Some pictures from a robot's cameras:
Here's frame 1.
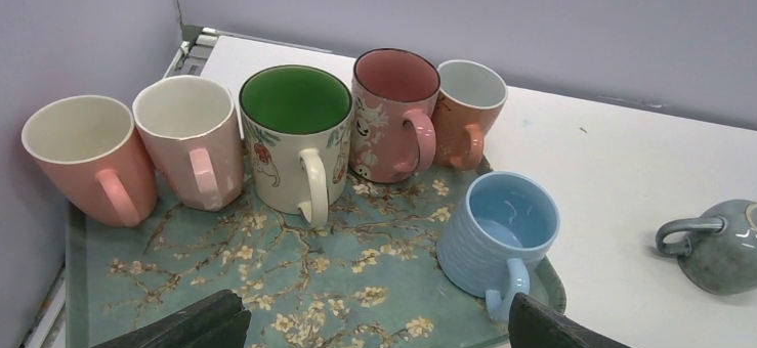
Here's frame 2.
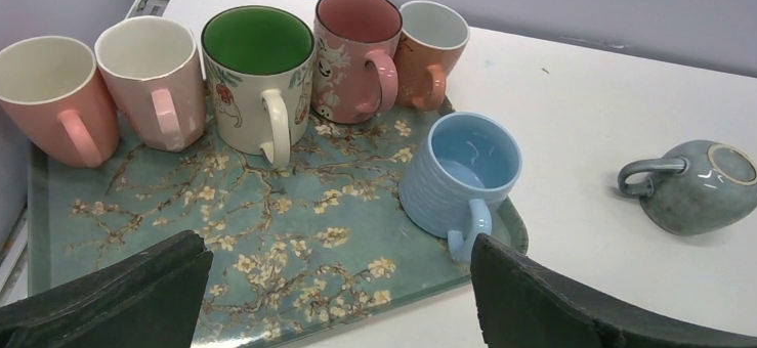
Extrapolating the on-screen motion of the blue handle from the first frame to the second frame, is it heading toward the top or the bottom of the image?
the top
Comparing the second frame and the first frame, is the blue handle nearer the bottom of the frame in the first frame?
yes
